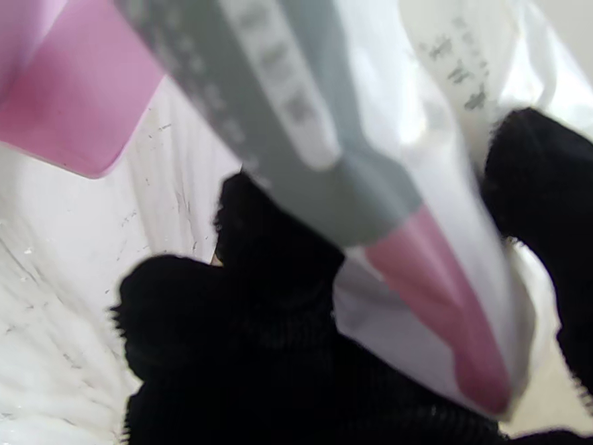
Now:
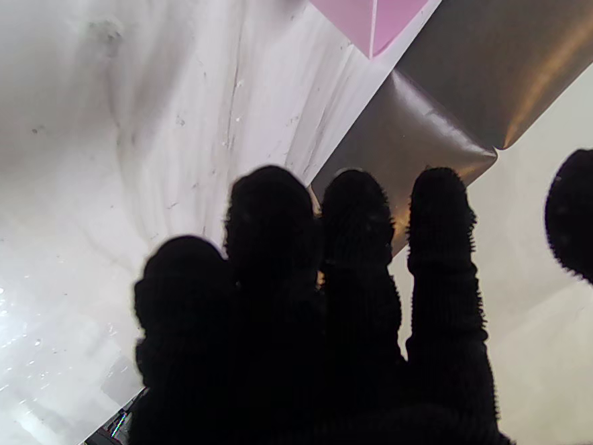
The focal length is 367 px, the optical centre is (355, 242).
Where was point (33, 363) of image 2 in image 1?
out of view
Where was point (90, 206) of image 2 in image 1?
out of view
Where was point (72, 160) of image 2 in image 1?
out of view
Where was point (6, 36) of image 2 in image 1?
out of view
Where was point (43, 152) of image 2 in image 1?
out of view
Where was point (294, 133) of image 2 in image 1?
[142, 227]
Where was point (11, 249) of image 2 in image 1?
out of view
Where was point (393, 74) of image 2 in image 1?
hidden
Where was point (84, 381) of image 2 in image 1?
out of view
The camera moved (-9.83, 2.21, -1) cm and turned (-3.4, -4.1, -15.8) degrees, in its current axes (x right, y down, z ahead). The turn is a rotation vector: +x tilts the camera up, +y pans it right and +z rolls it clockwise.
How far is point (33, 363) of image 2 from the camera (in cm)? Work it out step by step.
Match in image 1: out of view, so can't triangulate
Depth ≈ 25.8 cm
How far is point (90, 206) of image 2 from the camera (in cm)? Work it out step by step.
Match in image 1: out of view, so can't triangulate
Depth ≈ 18.4 cm
